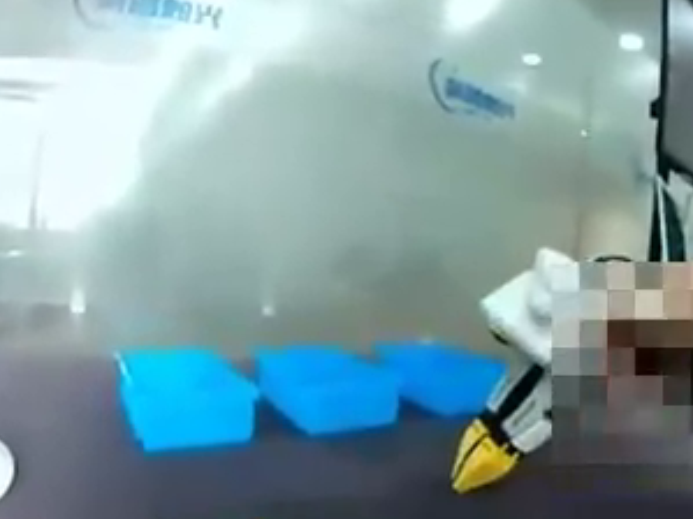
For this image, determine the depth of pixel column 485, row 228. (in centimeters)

99.9 centimeters

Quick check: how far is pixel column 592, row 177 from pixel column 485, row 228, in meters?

0.432 meters

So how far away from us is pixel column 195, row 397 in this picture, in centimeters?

40.1 centimeters

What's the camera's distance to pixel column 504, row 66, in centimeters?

98.8 centimeters

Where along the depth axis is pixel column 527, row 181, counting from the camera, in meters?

1.051 meters

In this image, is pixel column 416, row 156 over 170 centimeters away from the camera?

No

